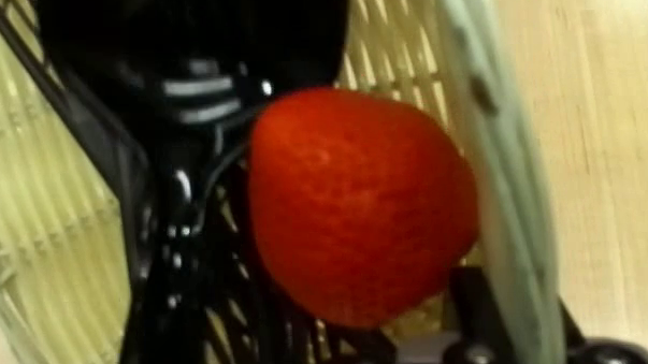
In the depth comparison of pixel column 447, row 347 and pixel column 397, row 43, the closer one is pixel column 447, row 347.
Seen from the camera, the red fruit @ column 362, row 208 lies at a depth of 152 mm.
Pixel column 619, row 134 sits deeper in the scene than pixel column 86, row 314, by 144 mm.
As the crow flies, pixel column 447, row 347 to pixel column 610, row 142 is 265 mm.
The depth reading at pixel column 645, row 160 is 364 mm.
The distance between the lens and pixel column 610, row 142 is 372 mm.
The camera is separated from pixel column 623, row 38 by 395 mm.
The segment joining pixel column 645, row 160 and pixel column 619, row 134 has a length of 18 mm.
